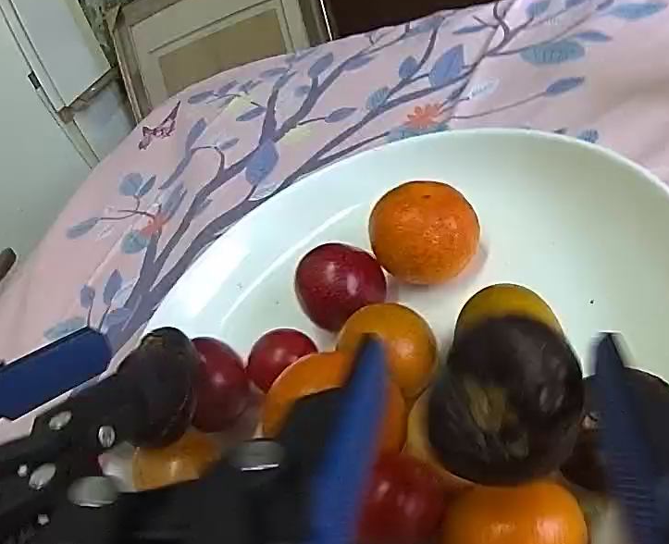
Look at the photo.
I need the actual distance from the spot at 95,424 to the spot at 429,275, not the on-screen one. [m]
Somewhere around 0.146 m.
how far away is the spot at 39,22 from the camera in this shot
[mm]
That's 1222 mm.
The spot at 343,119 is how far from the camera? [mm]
About 408 mm from the camera.
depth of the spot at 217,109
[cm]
The spot at 217,109 sits about 53.2 cm away.
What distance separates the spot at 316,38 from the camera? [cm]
Around 109.5 cm.
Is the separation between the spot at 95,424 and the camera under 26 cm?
yes
